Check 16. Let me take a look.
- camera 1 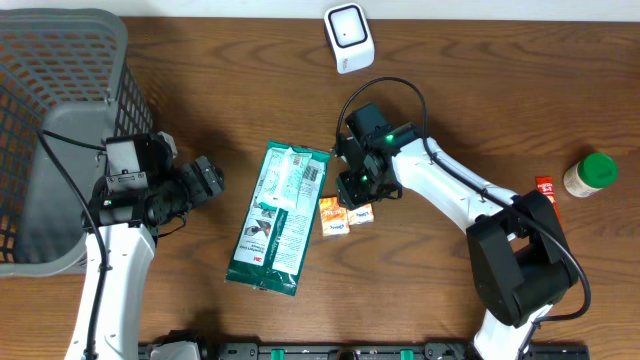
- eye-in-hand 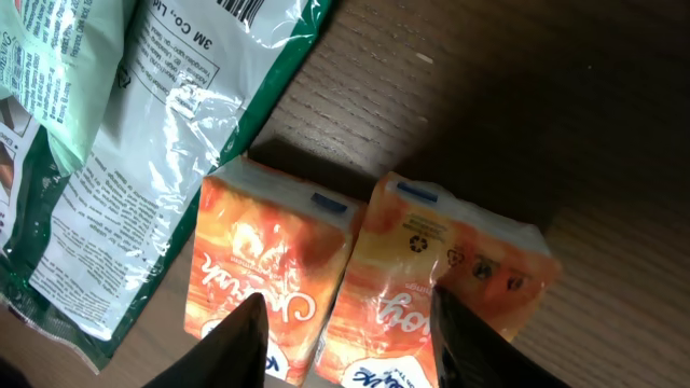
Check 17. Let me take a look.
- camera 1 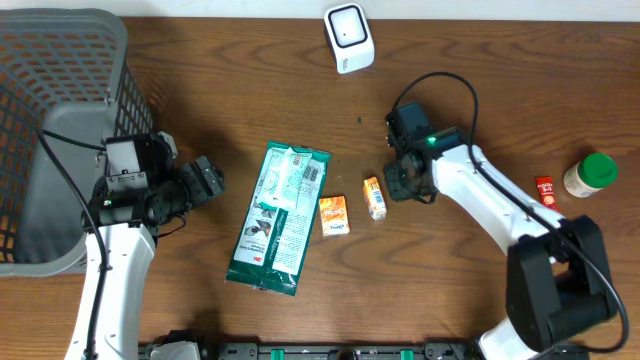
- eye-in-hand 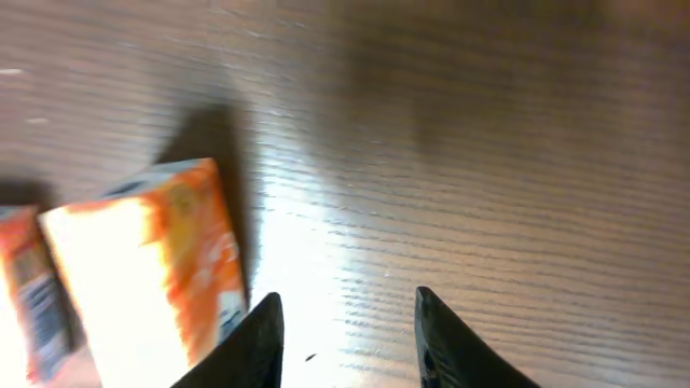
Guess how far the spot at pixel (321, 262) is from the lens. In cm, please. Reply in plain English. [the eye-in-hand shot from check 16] I'd estimate 10.6 centimeters.
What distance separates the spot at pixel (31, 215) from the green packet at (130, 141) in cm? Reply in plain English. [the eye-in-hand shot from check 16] They're about 8.2 centimeters apart.
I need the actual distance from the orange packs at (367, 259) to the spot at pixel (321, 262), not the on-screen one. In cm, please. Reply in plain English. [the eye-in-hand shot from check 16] About 1.7 centimeters, straight-line.
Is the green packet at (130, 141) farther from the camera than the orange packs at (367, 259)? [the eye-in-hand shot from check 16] Yes
